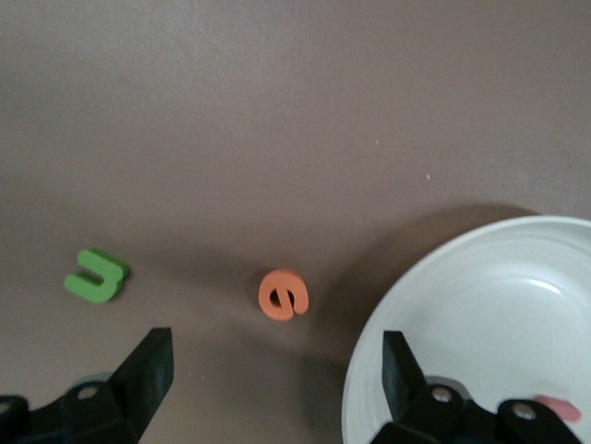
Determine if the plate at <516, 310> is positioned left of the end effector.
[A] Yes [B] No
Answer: [B] No
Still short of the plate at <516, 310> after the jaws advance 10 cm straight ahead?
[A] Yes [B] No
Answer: [B] No
